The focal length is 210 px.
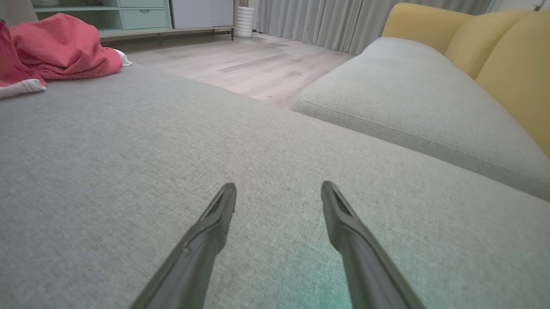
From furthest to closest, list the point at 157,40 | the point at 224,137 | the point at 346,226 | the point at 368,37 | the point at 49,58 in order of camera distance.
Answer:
the point at 368,37
the point at 157,40
the point at 49,58
the point at 224,137
the point at 346,226

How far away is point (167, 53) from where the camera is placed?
186.3cm

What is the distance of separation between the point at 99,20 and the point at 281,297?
7.979ft

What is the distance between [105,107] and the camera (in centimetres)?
22.7

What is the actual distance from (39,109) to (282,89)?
1411mm

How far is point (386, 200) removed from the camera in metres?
0.164

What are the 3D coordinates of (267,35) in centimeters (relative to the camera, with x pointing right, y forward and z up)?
(-12.1, 342.1, 222.4)

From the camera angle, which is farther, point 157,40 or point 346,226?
point 157,40

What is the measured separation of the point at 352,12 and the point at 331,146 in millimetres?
3590

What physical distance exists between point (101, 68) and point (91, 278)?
33.6 centimetres

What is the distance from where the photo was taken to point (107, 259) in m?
0.106

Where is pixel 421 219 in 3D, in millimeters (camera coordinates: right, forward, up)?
(107, 153, -35)

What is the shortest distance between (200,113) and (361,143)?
7.41 inches

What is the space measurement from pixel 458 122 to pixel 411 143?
0.372 feet

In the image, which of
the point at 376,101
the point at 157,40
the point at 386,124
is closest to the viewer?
the point at 386,124

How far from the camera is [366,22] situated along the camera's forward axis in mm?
2855

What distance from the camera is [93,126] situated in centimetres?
19.5

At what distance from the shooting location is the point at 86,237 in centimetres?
11.3

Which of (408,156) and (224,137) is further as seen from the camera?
(408,156)

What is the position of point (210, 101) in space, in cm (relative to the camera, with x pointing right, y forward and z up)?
(-8.6, 28.0, 9.4)

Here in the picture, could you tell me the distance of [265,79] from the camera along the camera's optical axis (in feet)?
5.347

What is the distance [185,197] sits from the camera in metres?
0.141

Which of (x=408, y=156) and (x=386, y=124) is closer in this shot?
(x=408, y=156)
